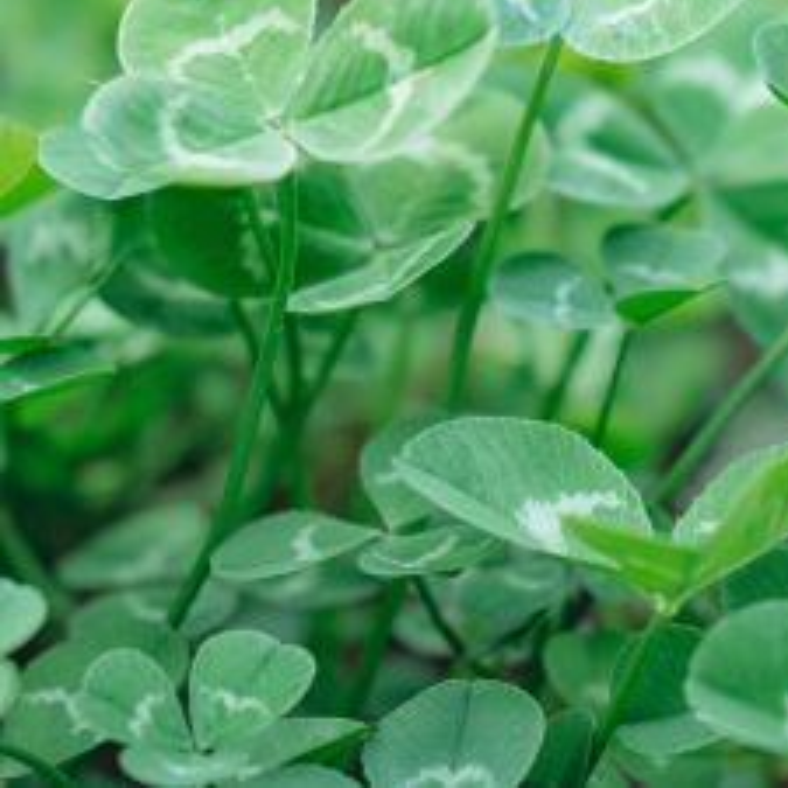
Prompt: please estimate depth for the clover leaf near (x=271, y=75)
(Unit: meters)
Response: About 0.265 meters.

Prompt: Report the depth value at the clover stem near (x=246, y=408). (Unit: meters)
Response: 0.265 meters, roughly.

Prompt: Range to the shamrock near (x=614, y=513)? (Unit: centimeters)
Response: I'd estimate 25.9 centimeters.

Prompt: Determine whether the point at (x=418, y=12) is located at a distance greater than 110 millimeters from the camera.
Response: yep

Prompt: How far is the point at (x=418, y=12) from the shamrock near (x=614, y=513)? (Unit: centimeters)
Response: Looks like 4.0 centimeters.

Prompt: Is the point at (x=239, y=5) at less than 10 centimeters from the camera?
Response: nope

